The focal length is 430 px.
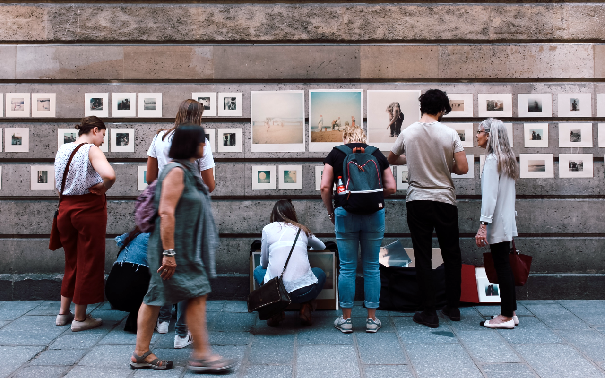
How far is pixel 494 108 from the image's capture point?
16.8 ft

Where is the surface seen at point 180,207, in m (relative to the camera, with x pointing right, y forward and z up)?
(-0.82, 2.88, -0.13)

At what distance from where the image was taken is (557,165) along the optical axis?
510 cm

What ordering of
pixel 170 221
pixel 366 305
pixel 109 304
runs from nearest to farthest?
1. pixel 170 221
2. pixel 366 305
3. pixel 109 304

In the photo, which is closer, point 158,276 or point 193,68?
point 158,276

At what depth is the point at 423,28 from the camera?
5082 millimetres

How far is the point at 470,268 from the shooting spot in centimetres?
469

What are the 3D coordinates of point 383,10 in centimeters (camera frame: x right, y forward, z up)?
(96, 508, 212)

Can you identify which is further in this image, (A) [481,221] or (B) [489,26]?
(B) [489,26]

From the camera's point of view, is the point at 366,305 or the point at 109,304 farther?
the point at 109,304

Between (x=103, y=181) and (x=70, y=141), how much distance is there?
165 cm

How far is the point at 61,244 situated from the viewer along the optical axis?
406cm

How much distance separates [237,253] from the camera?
16.7ft

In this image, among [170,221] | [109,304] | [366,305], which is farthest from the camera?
[109,304]

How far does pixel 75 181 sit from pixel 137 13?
2.36 metres

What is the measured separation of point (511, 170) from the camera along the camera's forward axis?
3.85 m

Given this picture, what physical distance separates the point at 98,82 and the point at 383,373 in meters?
4.51

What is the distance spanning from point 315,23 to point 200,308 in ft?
11.9

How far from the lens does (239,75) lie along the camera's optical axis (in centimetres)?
511

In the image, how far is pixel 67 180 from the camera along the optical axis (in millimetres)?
3885

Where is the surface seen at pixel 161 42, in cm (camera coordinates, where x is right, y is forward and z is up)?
(-168, 511, 175)

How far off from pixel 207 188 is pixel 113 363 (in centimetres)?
148

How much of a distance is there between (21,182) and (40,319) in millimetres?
1820
